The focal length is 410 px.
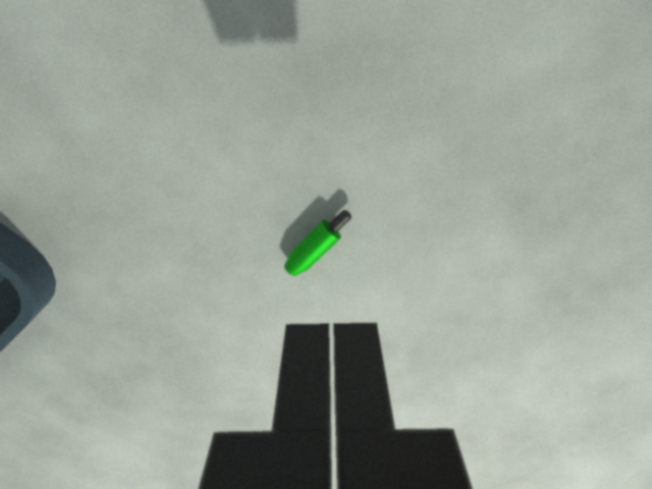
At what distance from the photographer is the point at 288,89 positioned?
0.544 feet

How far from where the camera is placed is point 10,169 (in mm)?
181

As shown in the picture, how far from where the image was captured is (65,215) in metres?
0.19

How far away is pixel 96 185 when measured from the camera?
0.18m

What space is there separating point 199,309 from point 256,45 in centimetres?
13.1

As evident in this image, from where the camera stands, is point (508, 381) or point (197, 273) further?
point (508, 381)

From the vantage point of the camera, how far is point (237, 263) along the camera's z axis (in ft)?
0.67

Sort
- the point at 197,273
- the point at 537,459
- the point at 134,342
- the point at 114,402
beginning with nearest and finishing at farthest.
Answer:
the point at 197,273
the point at 134,342
the point at 114,402
the point at 537,459

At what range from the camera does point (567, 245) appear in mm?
200

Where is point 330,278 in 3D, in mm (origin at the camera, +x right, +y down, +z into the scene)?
(2, 17, 209)

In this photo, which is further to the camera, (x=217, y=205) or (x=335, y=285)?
(x=335, y=285)

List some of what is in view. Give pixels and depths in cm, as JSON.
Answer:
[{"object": "plug", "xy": [316, 245], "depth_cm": 18.6}]

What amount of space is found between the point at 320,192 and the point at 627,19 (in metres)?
0.13

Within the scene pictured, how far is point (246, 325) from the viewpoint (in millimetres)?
223

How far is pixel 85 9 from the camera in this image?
15.2cm

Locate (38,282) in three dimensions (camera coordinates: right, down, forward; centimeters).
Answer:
(-13.5, 1.8, 19.5)

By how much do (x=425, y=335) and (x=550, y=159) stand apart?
10.8 centimetres

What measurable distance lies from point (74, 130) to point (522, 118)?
0.19 meters
